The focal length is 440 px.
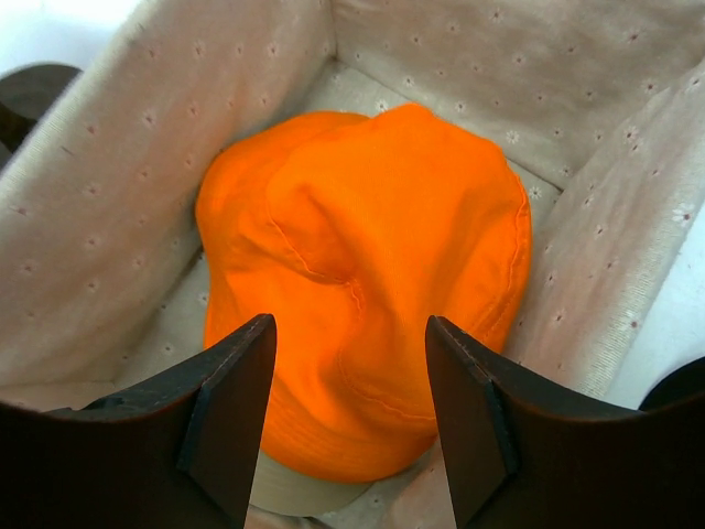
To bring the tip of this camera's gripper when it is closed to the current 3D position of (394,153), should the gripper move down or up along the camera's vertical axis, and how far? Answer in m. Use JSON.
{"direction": "up", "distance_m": 0.065}

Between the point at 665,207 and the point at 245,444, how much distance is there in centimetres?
17.3

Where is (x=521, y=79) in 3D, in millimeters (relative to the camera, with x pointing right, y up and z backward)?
(113, 121, -284)

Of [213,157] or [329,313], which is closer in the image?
[329,313]

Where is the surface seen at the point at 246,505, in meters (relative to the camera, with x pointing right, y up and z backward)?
(-0.028, -0.065, -0.115)

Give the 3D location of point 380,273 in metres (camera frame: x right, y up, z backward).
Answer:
(0.012, -0.004, -0.171)

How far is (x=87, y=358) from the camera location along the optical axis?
0.940 ft

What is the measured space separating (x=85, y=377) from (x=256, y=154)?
194 mm

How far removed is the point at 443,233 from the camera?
182mm

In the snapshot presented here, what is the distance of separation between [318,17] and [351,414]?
0.27 m

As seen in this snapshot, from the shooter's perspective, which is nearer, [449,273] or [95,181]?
[449,273]

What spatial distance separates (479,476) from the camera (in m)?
0.09

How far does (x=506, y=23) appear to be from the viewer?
0.25m

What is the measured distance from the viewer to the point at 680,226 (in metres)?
0.16

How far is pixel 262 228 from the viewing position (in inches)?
8.02

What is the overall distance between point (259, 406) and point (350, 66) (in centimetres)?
32.2

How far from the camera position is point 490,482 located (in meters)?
0.08

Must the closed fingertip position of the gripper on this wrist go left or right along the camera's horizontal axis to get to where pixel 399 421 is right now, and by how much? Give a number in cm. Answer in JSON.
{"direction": "right", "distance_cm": 2.4}

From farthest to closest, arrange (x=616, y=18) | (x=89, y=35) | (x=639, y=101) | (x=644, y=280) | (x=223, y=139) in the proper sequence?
(x=89, y=35) > (x=223, y=139) > (x=639, y=101) > (x=616, y=18) > (x=644, y=280)

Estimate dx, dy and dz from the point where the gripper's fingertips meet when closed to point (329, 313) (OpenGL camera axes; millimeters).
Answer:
(-8, -7, -77)

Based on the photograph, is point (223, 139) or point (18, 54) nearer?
point (223, 139)

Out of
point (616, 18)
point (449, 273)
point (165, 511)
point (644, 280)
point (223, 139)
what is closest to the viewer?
point (165, 511)

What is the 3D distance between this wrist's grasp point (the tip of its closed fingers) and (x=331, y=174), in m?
0.06

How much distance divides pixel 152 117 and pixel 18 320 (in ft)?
0.41

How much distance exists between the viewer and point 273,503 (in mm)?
289

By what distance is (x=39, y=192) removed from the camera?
19.5 centimetres

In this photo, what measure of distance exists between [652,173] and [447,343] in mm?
142
